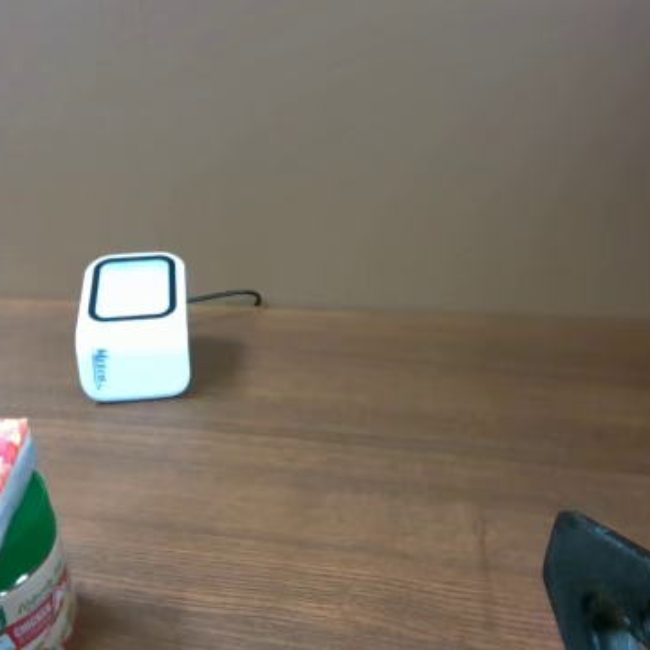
Prompt: Figure out whether the green lid located at (29, 535) lies left or right of the hand.
Response: left

Prompt: teleop check: sideways distance from claw to the green-lidded jar located at (22, 612)? Use centimetres. Roughly is fine. Just the number. Count right as positive.
Response: -10

Prompt: Is the gripper going to be short of the green-lidded jar located at (22, 612) even after moving 5.1 cm in the direction it points? Answer yes or no.
Response: yes

